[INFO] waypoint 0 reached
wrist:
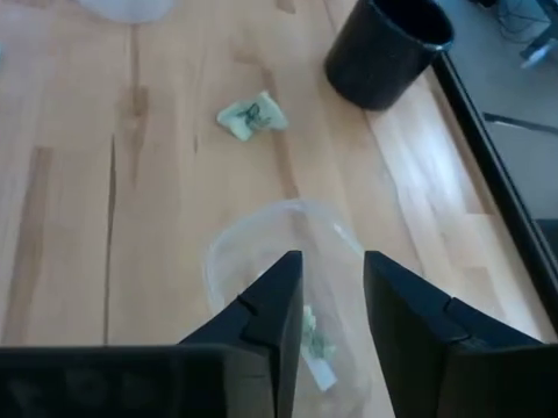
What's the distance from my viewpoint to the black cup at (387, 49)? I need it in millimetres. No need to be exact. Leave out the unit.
319
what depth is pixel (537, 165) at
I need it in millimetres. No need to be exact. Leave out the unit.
2111
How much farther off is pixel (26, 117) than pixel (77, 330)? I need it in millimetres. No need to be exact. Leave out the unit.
48
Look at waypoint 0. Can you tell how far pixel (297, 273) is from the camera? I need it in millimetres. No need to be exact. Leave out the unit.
90
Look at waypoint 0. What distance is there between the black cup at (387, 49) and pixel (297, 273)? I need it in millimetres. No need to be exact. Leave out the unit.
290
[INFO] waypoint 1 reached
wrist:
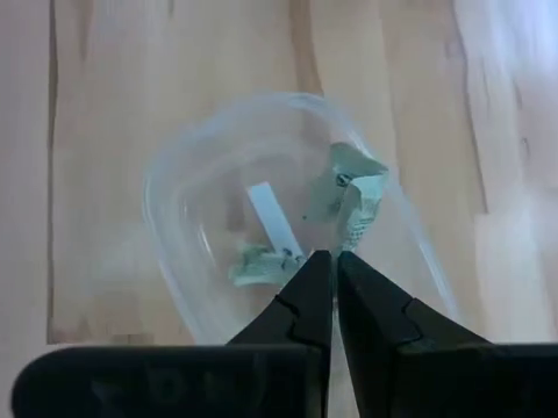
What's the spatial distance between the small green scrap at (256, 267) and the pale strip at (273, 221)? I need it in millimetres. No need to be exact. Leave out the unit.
26
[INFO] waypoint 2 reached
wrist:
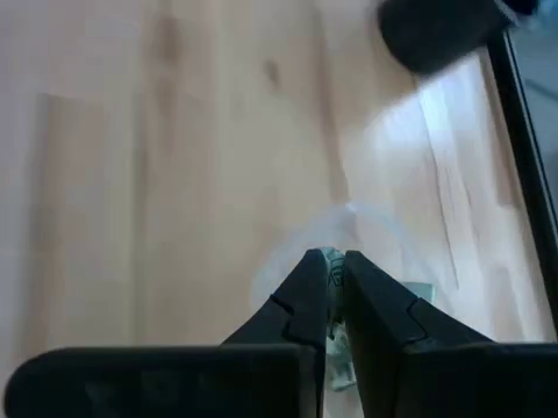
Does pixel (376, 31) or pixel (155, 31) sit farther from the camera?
pixel (376, 31)
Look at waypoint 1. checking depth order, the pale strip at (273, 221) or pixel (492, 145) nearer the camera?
pale strip at (273, 221)
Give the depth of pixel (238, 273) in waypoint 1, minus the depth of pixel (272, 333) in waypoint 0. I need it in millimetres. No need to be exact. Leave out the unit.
121
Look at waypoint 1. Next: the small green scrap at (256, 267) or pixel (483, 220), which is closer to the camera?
small green scrap at (256, 267)
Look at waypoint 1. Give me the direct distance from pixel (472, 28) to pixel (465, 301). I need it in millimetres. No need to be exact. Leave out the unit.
173
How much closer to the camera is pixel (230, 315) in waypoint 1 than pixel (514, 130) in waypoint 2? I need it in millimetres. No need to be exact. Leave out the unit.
193
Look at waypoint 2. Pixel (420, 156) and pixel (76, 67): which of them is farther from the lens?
pixel (420, 156)
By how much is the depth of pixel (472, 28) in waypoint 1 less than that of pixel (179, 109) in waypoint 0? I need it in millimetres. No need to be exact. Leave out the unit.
62
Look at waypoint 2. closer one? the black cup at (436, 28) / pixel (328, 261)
pixel (328, 261)
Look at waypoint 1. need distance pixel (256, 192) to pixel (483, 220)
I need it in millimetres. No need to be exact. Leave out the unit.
134
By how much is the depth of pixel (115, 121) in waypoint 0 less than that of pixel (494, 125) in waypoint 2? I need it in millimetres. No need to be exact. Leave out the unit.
97
